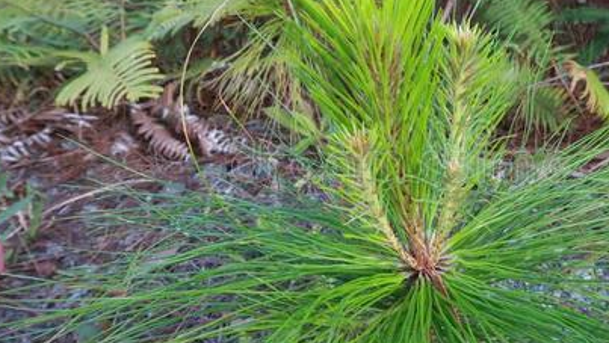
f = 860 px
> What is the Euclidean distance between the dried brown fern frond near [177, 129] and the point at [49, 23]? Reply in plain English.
~26.4 centimeters
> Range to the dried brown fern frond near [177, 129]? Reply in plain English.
Its depth is about 95.9 centimeters.
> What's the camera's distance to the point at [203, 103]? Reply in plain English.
Roughly 102.4 centimeters.
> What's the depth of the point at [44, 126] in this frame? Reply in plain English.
That's 100.9 centimeters.
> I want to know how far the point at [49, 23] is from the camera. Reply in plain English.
About 107.8 centimeters from the camera.
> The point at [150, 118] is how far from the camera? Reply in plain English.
Its depth is about 97.5 centimeters.
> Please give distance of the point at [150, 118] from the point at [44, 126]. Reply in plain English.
Just about 13.9 centimeters.
